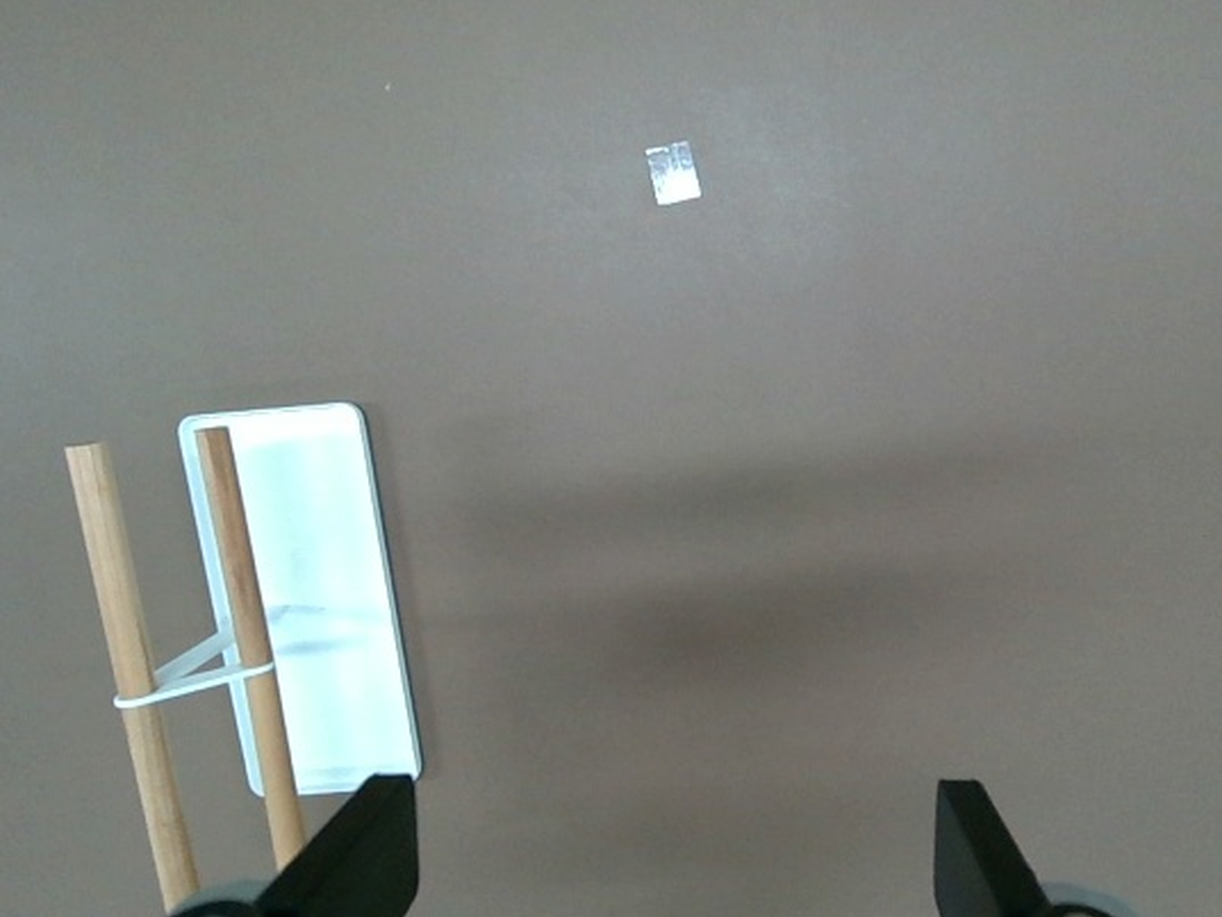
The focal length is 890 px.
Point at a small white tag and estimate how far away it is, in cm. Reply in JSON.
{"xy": [670, 162], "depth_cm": 48.2}
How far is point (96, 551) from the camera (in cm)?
37.7
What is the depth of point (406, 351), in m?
0.501
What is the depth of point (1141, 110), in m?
0.475
